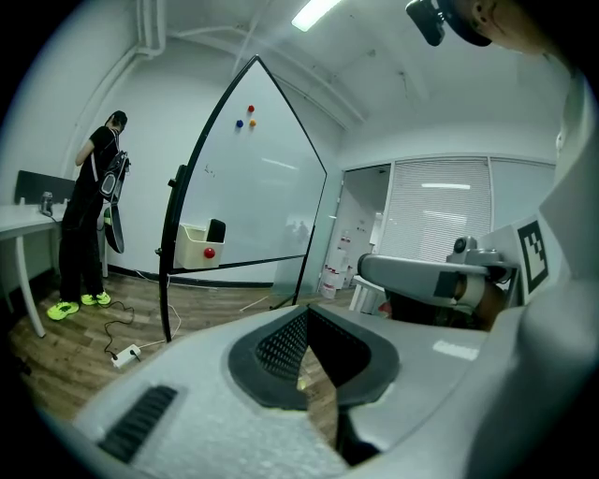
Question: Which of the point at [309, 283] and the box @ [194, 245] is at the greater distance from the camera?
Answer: The point at [309, 283] is farther.

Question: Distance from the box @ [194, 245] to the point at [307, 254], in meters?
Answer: Straight line: 1.19 m.

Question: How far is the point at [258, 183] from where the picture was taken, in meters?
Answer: Close to 0.62 m.

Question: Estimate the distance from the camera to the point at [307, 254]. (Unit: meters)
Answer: The point at [307, 254] sits about 1.45 m away.

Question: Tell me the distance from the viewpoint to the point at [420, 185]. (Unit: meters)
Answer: The point at [420, 185] sits about 1.44 m away.

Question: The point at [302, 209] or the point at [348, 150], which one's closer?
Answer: It's the point at [302, 209].

